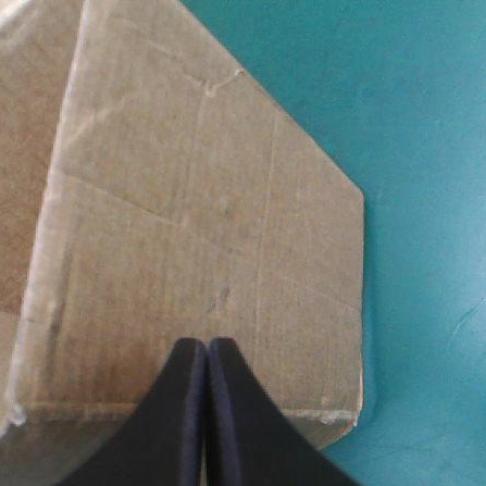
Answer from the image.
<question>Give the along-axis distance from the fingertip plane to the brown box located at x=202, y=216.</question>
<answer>approximately 3.5 centimeters</answer>
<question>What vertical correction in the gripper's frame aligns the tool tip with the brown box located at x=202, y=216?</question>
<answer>up by 2.7 centimeters</answer>
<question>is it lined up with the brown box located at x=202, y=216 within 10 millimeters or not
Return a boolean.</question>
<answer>false</answer>
